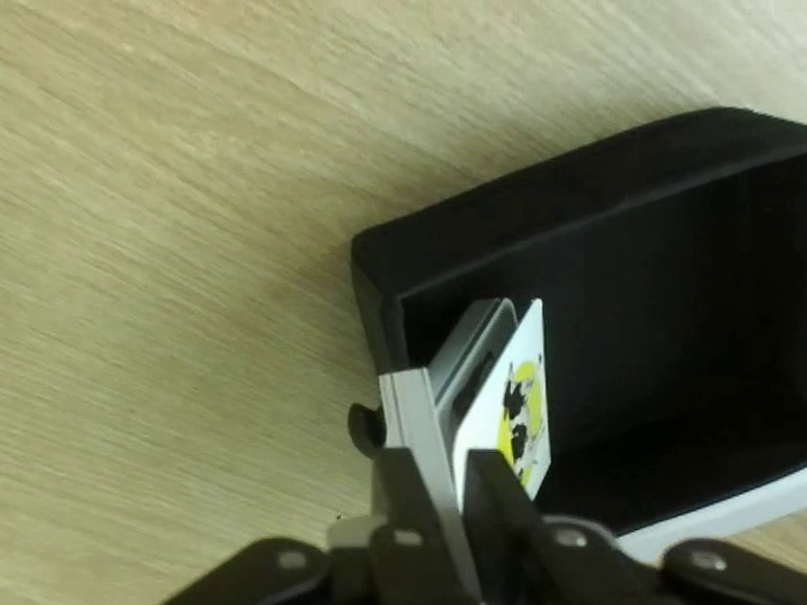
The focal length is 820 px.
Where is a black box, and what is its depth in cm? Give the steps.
Position in the image: (701, 324)
Endpoints: (576, 150), (703, 507)
Size in the image = √((703 - 576)² + (507 - 150)²) = 379 px
Real size ≈ 15.6 cm
Depth = focal length × real size / size in the image = 820 × 15.6 / 379 = 33.8 cm
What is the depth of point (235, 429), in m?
0.368
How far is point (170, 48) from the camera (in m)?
0.293
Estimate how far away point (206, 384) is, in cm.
35.6
